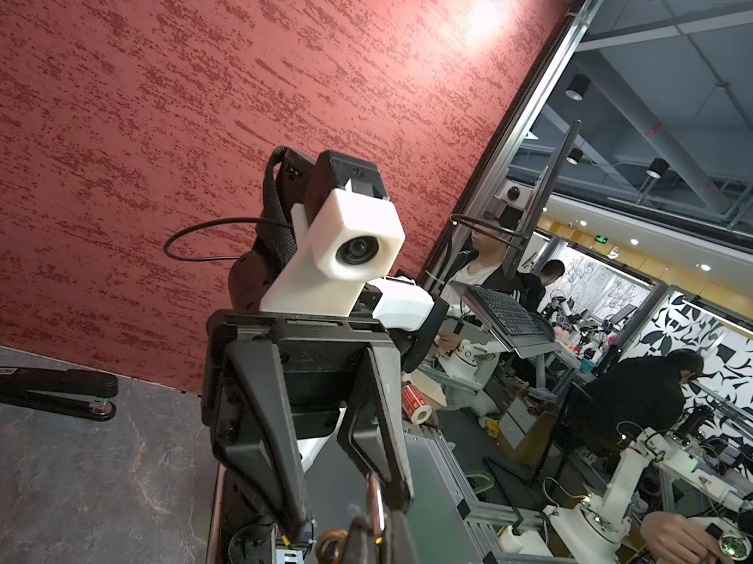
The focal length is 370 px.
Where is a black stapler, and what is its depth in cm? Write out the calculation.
Location: (20, 386)
Edge pixels: (45, 410), (52, 369)
Apparent size = √((52 − 45)² + (410 − 369)²) = 42 px
True size ≈ 5.5 cm
Distance from the camera = focal length × true size ÷ apparent size = 370 × 5.5 ÷ 42 = 48.5 cm
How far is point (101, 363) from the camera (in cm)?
67.8
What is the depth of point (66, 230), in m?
0.571
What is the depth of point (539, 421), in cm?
280.8
